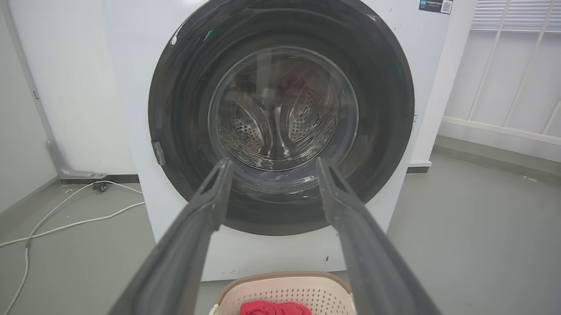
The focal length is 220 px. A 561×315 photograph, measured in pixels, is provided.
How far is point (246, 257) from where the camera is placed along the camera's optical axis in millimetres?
574

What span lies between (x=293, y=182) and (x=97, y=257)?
0.727m

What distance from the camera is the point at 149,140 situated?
0.411 meters

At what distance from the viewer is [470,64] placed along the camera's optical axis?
1371mm

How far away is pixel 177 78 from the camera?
0.354 meters

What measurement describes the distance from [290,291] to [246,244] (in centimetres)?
15.5

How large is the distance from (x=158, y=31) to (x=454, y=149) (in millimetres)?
1828

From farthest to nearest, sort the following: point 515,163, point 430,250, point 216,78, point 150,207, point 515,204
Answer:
point 515,163, point 515,204, point 430,250, point 150,207, point 216,78

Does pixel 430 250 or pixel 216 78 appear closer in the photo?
pixel 216 78

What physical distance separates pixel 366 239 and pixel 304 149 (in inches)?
18.00

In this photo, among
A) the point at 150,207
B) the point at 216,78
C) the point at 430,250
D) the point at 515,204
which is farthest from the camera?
the point at 515,204

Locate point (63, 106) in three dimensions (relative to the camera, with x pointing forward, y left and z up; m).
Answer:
(0.887, 0.937, 0.193)

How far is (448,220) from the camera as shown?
89.7cm

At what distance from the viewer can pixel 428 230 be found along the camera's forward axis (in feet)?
2.778

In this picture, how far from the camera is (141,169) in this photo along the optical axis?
1.434 feet

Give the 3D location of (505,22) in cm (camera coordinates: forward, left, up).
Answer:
(117.5, -134.6, 76.8)

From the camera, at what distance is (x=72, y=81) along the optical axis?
2.785ft

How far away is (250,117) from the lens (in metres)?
0.463

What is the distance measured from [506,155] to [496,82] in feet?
1.625

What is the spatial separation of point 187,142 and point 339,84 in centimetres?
31.9

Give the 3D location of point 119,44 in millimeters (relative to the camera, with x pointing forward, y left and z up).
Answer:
(345, 265, 178)

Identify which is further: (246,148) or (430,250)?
(430,250)

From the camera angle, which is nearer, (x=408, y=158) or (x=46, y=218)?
(x=408, y=158)
